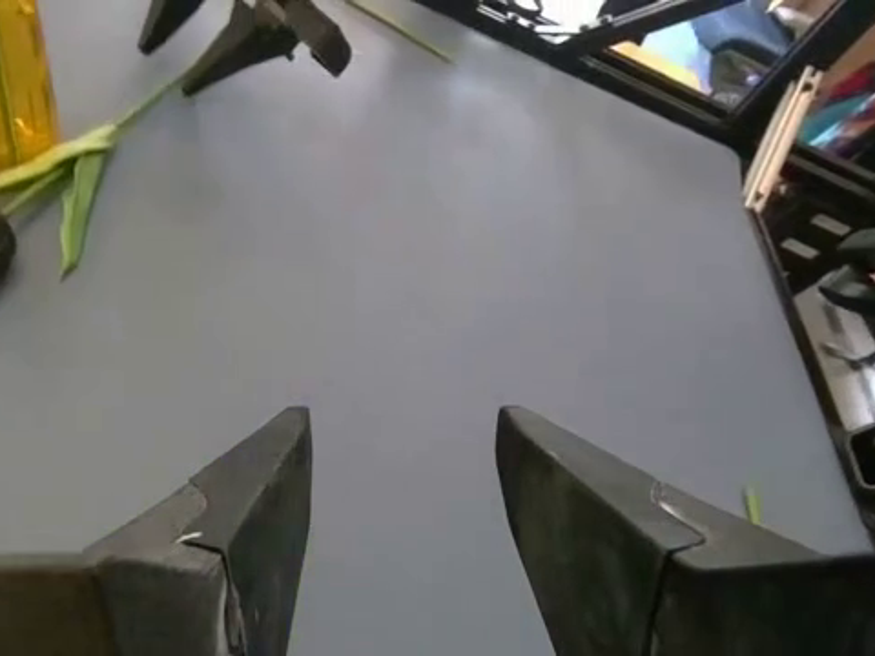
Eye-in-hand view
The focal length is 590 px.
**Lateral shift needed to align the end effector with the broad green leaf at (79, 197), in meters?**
0.158 meters left.

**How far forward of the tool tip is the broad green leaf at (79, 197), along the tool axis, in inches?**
~9.0 inches.

